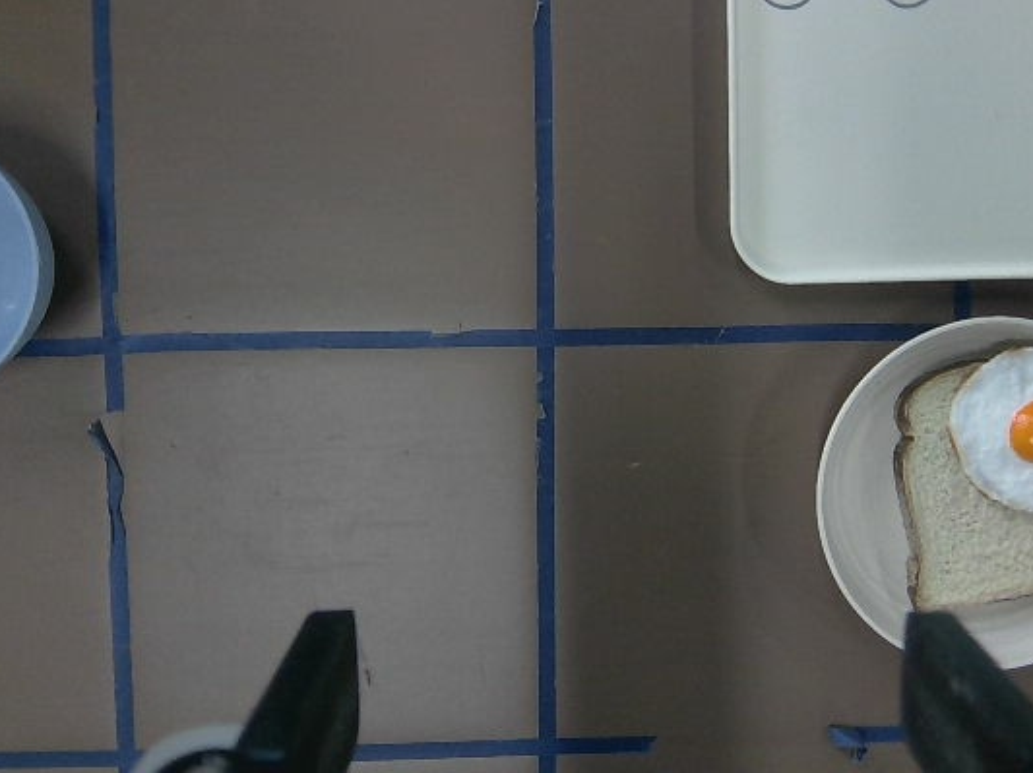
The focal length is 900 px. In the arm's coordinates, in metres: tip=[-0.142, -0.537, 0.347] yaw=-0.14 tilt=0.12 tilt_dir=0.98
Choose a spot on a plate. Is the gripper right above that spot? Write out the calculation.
Plate: pixel (1028, 628)
Where the gripper would land: (549, 408)
Gap right in the image ~ 0.269 m
Gap up in the image ~ -0.130 m
Image right, in the arm's axes = (cos(yaw), sin(yaw)) = (cos(-0.14), sin(-0.14)) = (0.990, -0.140)
Image up, in the arm's axes = (-sin(yaw), cos(yaw)) = (0.140, 0.990)
Move = gap right * image right + gap up * image up = 0.269 * (0.990, -0.140) + (-0.130) * (0.140, 0.990) = (0.248, -0.166) m
Goal = tip + move = (-0.142, -0.537) + (0.248, -0.166) = (0.106, -0.703) m
Length of the move = sqrt(0.248**2 + (-0.166)**2) = 0.298 m
Lined up (within 0.02 m)? 0.298 >= 0.02, so no
